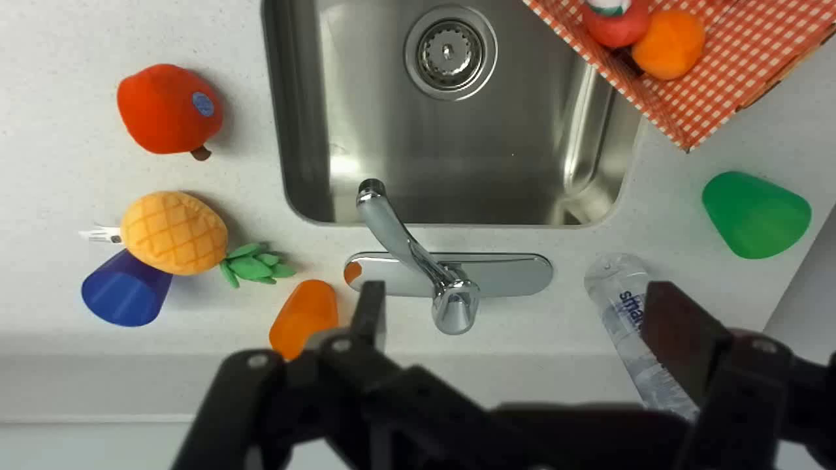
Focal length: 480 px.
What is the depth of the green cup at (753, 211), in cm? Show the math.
True size ≈ 8.2 cm
Endpoints: (734, 254), (768, 180)
Size in pixels = √((768 − 734)² + (254 − 180)²) = 81 px
Depth = focal length × true size ÷ size in pixels = 480 × 8.2 ÷ 81 = 48.6 cm
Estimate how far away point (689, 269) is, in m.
0.607
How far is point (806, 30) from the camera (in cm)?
36.3
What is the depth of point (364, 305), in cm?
13.7
